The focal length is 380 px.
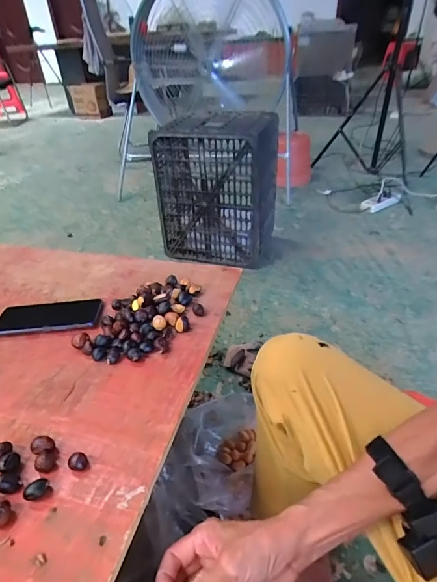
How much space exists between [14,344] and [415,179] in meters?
2.268

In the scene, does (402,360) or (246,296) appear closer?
(402,360)

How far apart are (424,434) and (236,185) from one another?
1.096m

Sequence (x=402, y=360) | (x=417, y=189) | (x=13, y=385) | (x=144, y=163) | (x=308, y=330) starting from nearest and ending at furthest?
(x=13, y=385), (x=402, y=360), (x=308, y=330), (x=417, y=189), (x=144, y=163)

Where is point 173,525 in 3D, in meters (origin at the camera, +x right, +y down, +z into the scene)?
(-0.070, 0.368, 0.581)

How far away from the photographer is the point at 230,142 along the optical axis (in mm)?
1230

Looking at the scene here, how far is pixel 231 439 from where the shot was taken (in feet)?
2.523

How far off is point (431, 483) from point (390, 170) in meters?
2.411

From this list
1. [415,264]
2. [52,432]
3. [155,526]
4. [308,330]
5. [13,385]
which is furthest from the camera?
[415,264]

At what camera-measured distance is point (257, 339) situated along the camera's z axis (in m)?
1.167

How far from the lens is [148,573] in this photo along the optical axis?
1.977ft

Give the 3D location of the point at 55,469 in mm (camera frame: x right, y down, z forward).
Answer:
(-174, 191, 395)

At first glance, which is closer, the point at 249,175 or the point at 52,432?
the point at 52,432

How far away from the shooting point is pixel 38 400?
46.8 cm

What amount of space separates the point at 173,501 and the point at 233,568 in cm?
31.1

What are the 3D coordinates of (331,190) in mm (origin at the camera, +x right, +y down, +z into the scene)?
(645, -573, 2172)

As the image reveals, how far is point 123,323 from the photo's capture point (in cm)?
56.2

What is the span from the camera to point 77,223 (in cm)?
194.5

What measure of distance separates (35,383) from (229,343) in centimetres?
72.4

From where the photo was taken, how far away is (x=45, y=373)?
502mm

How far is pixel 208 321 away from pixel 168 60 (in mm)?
2064

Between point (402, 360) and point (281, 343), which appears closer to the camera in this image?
point (281, 343)

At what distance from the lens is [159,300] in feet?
1.937
